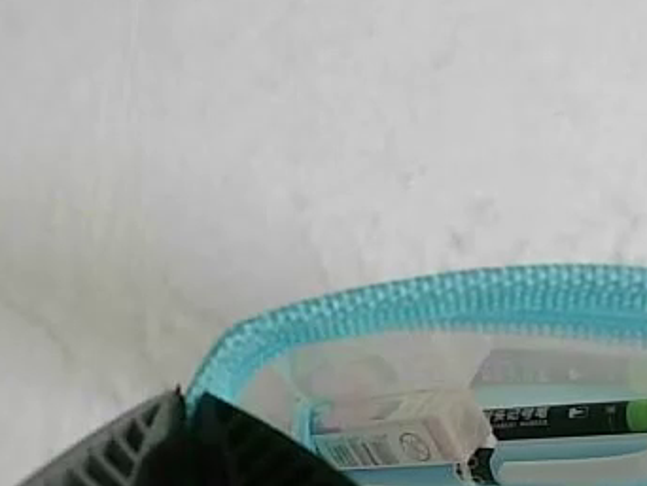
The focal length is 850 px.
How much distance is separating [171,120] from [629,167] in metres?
0.16

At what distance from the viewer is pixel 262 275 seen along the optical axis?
298 mm

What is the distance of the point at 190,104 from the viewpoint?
12.05 inches

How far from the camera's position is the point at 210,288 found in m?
0.30

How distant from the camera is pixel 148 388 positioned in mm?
292

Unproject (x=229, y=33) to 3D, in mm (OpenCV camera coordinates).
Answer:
(-34, -77, 310)

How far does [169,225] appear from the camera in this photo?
30.0 centimetres

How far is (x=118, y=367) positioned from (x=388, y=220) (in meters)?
0.11

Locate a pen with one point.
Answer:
[574,416]

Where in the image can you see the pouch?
[517,290]

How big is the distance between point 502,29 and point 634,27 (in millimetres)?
45

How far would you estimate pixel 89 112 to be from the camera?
305 millimetres

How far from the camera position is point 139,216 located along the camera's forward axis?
0.30 m

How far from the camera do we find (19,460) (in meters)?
0.29

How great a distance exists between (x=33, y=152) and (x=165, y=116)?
0.166 feet

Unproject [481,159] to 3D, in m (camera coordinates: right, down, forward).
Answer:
(0.054, -0.029, 0.304)
